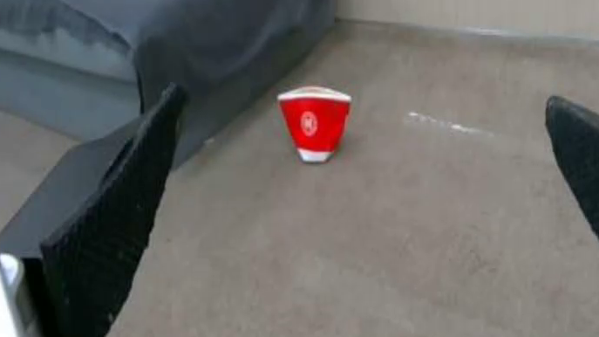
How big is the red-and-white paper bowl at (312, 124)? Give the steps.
Actual span ~ 12.7 cm
Edges: (289, 132), (349, 112)
Apparent span = sqrt((349 - 289)**2 + (132 - 112)**2) = 63 px
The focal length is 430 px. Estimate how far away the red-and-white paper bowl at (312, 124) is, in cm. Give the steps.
Distance from the camera = focal length * actual span / apparent span = 430 * 12.7 / 63 = 86.7 cm
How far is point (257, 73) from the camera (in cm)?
106.2
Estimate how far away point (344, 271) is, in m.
0.652
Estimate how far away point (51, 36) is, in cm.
89.5
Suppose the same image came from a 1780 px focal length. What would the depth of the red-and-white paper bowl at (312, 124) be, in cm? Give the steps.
Distance from the camera = focal length * actual span / apparent span = 1780 * 12.7 / 63 = 358.8 cm
